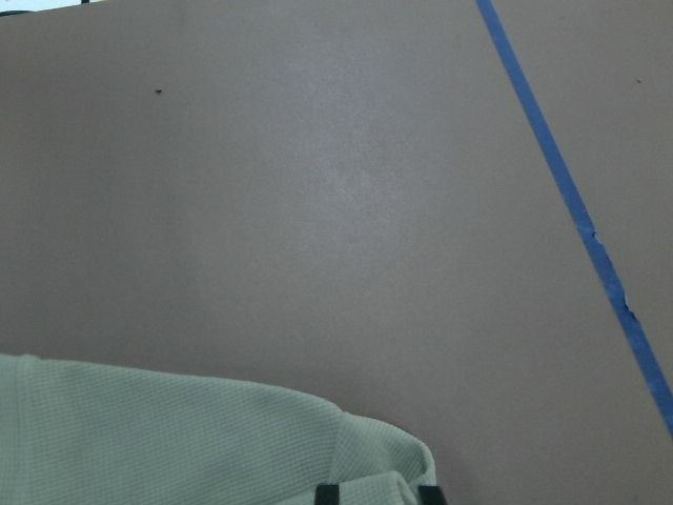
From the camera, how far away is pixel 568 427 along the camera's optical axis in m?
0.231

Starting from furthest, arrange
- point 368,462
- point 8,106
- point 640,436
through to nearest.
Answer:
1. point 8,106
2. point 640,436
3. point 368,462

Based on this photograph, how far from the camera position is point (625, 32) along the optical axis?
1.048 feet

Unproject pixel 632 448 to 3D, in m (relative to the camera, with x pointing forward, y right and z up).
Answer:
(0.228, 0.139, -0.093)

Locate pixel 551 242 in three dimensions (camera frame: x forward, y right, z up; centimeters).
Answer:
(26.4, 11.6, 0.5)

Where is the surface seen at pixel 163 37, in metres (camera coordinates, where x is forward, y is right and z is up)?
(0.304, -0.109, 0.134)

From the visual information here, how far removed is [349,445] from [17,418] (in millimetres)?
152

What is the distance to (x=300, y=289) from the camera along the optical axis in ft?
0.816

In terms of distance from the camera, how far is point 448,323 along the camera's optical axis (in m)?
0.246

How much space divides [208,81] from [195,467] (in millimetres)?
214

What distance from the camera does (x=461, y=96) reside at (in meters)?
0.296

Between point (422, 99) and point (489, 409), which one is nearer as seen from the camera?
point (489, 409)

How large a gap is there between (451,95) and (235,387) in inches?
8.24

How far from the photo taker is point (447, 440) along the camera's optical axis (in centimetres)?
22.7

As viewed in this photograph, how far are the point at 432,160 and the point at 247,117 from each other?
11.1cm

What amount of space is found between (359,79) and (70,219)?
18.3cm

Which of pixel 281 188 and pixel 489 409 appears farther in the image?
pixel 281 188

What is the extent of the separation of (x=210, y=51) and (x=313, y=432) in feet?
0.762

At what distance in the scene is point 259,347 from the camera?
0.779ft

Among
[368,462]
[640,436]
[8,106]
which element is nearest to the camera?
[368,462]

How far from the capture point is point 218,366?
23.3cm

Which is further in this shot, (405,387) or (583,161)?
(583,161)

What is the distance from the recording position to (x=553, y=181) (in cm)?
27.8
